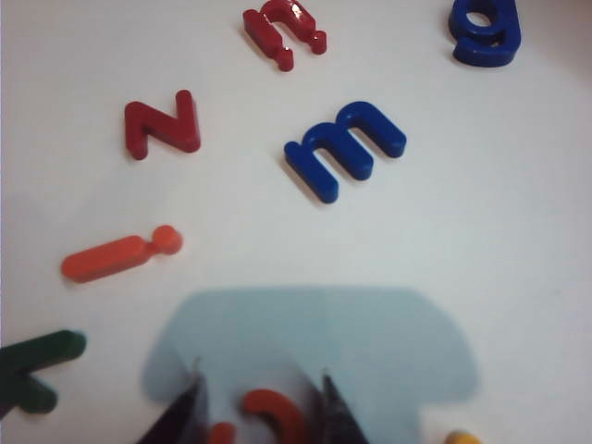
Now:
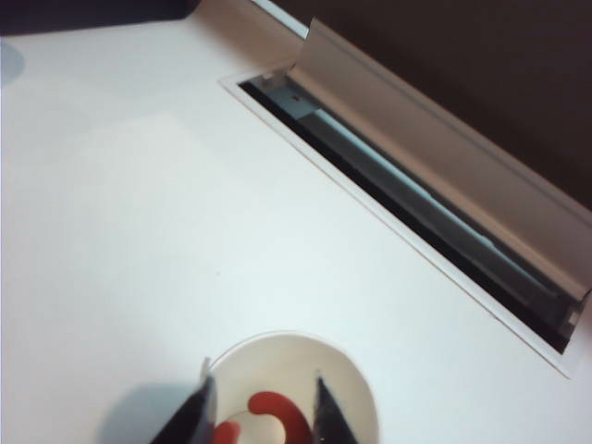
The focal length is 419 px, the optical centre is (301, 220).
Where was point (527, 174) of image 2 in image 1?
out of view
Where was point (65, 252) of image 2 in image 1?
out of view
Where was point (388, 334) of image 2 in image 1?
out of view
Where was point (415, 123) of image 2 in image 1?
out of view
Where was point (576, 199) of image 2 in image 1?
out of view
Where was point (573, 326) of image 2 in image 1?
out of view
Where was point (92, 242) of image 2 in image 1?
out of view
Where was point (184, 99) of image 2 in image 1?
out of view
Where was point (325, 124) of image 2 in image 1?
out of view
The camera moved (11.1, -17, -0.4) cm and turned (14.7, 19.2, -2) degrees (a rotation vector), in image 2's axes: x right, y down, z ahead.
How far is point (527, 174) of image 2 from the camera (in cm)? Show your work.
In image 1: out of view, so can't triangulate
Depth by eye ≈ 36.6 cm
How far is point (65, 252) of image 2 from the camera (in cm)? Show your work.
In image 1: out of view, so can't triangulate
Depth by eye ≈ 26.8 cm
